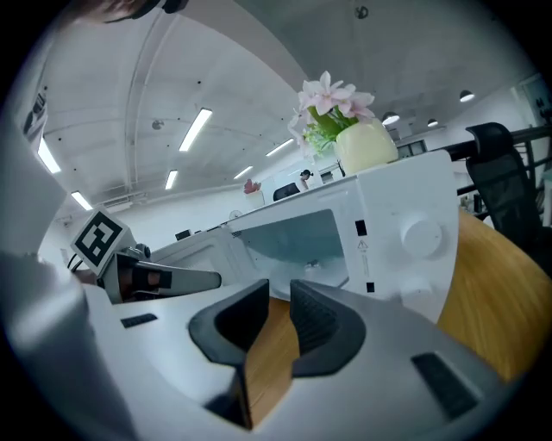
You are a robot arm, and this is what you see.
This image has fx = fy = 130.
- Depth to the point at 166,157, please. Answer in metres. Round it.
- 2.5 meters, roughly.
- Estimate how far from the lens the point at 287,247 is. Answer in metres. Round it.
- Close to 0.5 meters.
- Estimate depth: the point at 212,220. Answer in metres. Round it.
- Its depth is about 4.7 meters.
- Of the two, the point at 304,248 and the point at 281,143, which one is farther back?
- The point at 281,143 sits farther back.
- Looking at this photo, what's the depth of the point at 259,144? Answer in metres. Round it.
- About 3.8 meters from the camera.
